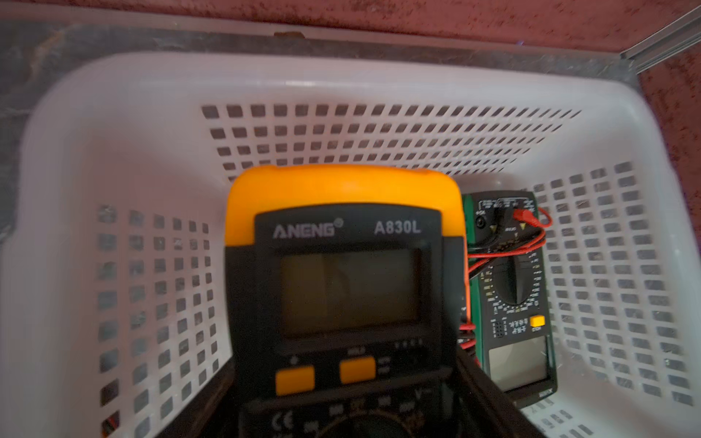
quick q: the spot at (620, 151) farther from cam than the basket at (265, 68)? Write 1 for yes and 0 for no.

1

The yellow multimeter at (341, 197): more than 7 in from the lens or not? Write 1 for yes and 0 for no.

0

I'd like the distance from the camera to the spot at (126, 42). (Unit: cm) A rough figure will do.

19 cm.

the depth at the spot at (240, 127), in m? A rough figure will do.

0.12 m.

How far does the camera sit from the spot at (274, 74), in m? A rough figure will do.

0.11 m.

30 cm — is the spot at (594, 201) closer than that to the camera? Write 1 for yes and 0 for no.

1

